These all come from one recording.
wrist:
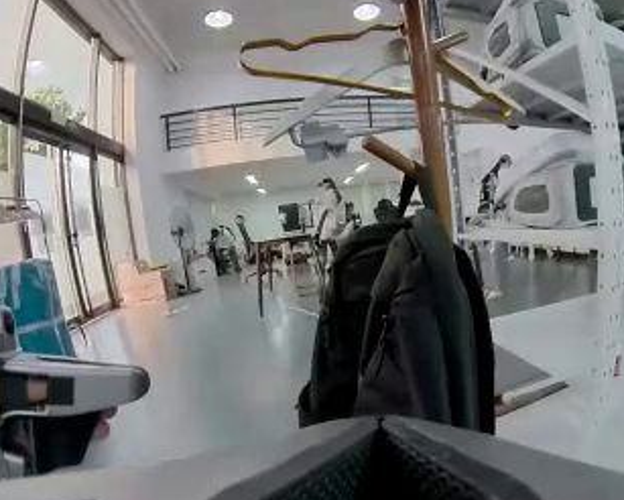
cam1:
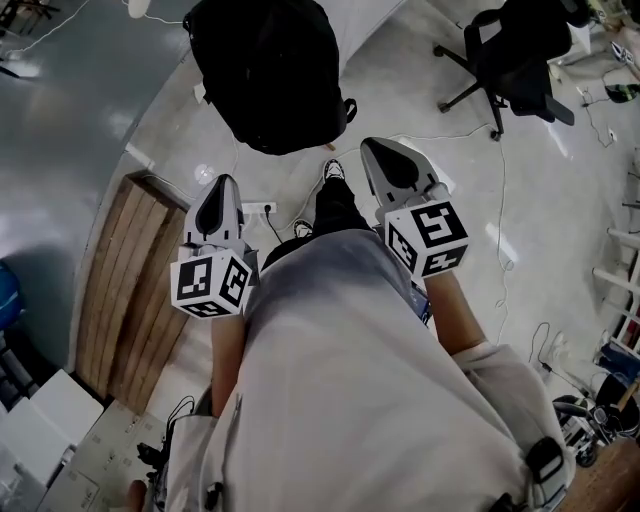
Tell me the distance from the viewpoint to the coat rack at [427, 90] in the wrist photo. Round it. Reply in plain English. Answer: It's about 13 inches away.
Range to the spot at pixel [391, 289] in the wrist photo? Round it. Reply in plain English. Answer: 11 inches from the camera.
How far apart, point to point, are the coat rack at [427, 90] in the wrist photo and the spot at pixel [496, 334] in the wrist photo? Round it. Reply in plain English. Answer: Close to 37 inches.
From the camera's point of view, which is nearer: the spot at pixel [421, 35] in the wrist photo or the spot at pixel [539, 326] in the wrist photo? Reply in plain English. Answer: The spot at pixel [421, 35] in the wrist photo is closer to the camera.
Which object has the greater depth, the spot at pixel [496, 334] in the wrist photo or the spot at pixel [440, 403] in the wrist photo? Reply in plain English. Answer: It would be the spot at pixel [496, 334] in the wrist photo.
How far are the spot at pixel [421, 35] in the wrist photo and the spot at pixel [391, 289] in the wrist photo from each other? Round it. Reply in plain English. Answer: Estimated: 13 inches.
